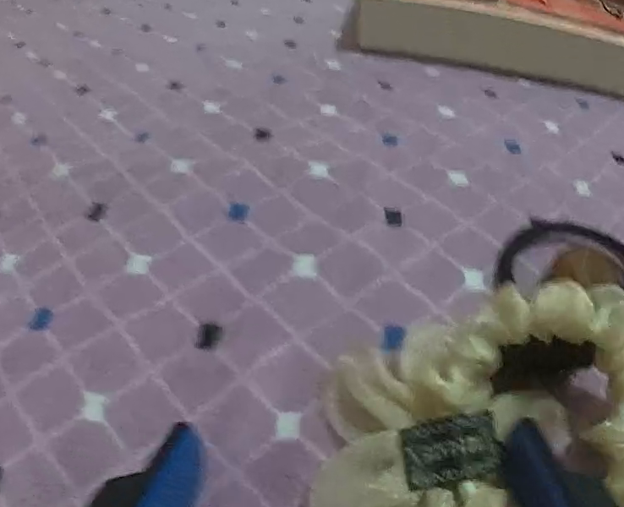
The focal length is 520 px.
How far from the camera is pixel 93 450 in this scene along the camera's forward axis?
119 mm

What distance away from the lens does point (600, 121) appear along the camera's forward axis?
229 mm

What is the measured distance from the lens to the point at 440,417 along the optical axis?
109 mm

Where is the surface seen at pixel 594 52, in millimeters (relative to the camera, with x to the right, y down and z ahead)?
(152, -113, 241)

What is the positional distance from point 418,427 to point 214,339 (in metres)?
0.063

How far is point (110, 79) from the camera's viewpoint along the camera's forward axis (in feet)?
0.861

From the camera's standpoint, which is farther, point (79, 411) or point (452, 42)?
point (452, 42)

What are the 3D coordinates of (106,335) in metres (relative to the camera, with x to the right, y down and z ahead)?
(-0.060, 0.023, 0.143)

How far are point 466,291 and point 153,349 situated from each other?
3.67 inches

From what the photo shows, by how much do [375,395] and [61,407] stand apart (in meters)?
0.085

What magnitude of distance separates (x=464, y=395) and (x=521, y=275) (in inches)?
2.50

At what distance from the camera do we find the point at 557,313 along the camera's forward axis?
0.359ft

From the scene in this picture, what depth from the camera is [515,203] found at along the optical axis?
7.16 inches

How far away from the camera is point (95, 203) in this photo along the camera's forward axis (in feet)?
0.602

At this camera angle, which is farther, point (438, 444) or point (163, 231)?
point (163, 231)

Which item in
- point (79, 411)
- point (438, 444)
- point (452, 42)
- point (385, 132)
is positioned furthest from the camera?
point (452, 42)

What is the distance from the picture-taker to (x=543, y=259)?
161mm

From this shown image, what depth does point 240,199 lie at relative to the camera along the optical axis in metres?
0.183

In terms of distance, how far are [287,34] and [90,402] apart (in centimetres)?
24.8

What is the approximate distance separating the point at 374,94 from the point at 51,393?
0.190 metres

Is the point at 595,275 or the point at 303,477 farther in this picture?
the point at 595,275

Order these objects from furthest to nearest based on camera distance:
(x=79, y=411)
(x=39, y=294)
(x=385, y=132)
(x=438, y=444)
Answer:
(x=385, y=132) > (x=39, y=294) > (x=79, y=411) > (x=438, y=444)

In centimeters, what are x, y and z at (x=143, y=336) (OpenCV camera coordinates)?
(-4.9, 2.3, 14.3)
